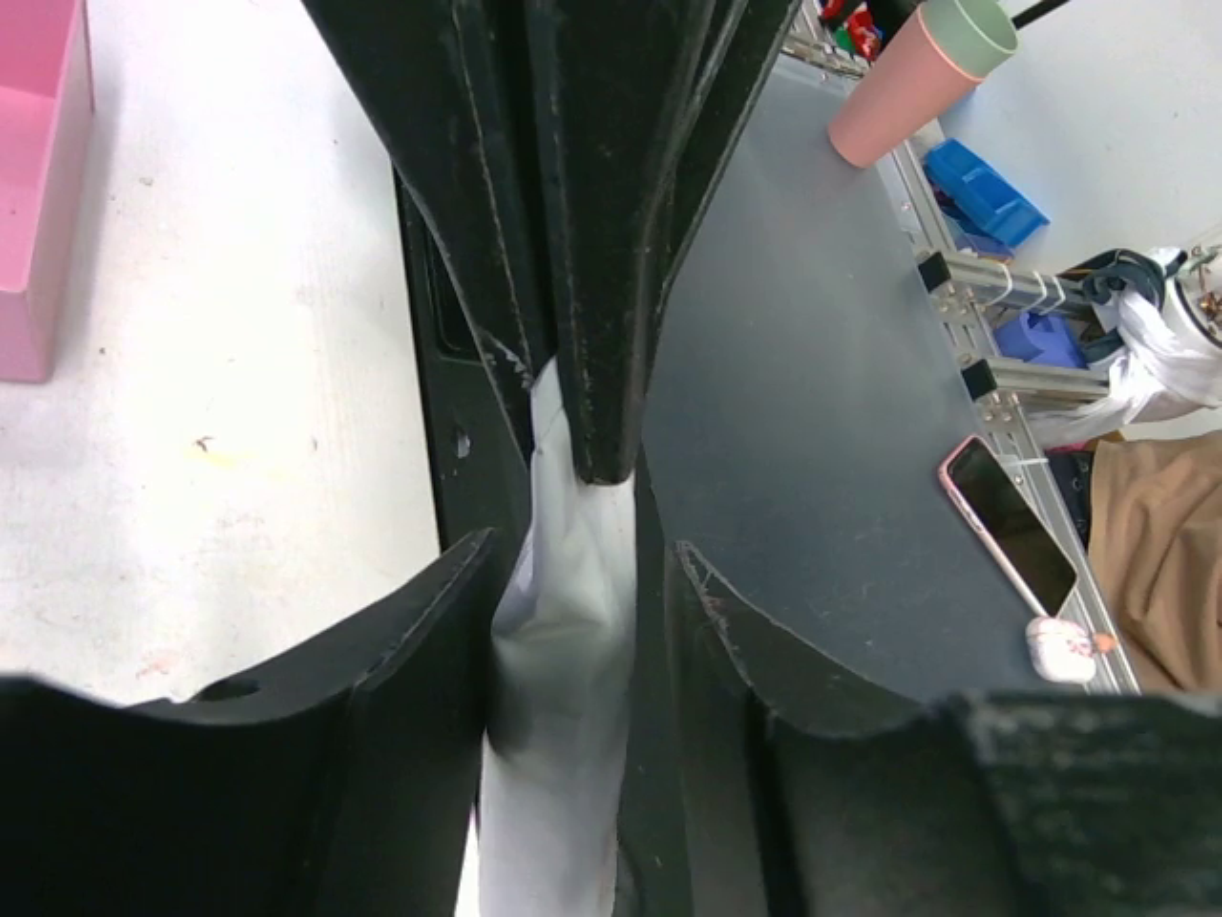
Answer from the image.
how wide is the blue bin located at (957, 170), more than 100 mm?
yes
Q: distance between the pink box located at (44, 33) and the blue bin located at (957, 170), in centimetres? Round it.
roughly 233 cm
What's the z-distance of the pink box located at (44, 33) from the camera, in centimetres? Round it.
Roughly 34 cm from the viewpoint.
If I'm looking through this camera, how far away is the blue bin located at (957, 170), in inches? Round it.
The camera is 85 in from the blue bin located at (957, 170).
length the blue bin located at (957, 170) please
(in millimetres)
around 370 mm
